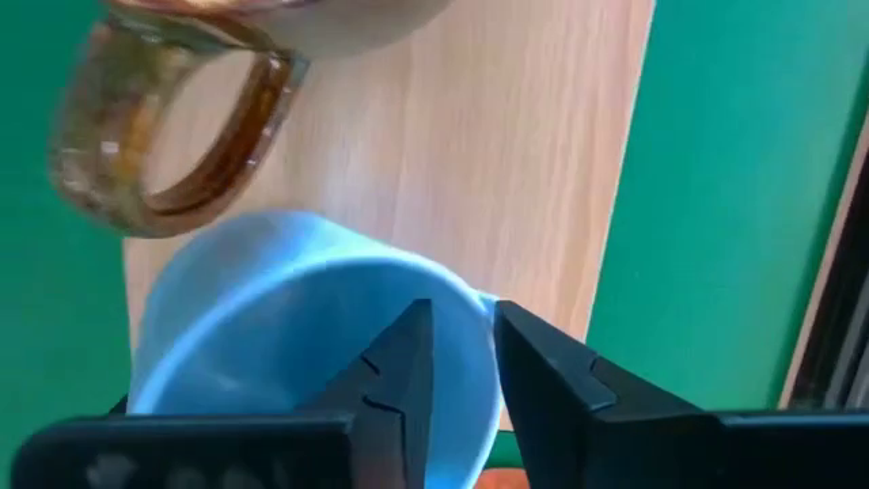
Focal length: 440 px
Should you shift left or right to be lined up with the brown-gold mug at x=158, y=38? Left, as far as I can tell.
